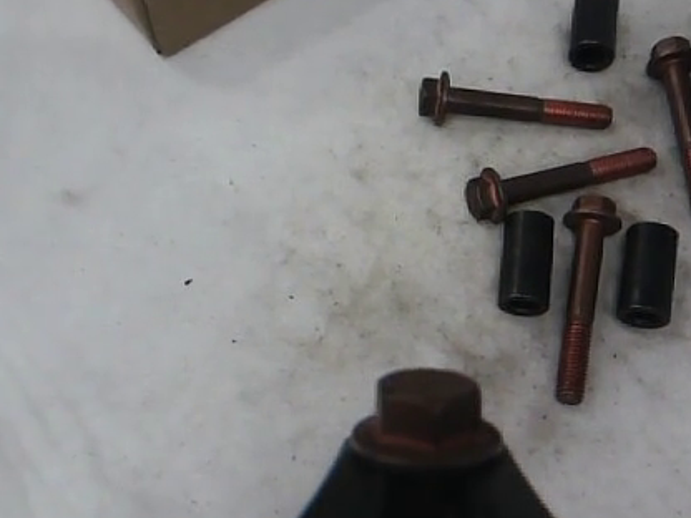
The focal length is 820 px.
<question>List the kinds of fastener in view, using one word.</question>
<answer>Bolts</answer>
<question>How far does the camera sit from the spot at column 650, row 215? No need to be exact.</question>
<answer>30 cm</answer>
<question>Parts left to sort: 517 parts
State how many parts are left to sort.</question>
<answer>517 parts</answer>
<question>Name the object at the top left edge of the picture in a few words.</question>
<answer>Corner of a brown cardboard box</answer>
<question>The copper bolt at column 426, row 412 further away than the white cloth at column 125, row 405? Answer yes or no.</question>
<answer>no</answer>
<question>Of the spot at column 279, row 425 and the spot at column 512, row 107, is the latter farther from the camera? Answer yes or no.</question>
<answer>yes</answer>
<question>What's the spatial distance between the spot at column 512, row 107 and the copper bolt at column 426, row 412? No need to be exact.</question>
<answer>23 cm</answer>
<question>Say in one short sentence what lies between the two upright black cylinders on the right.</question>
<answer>A reddish-brown bolt lies between the two black cylinders.</answer>
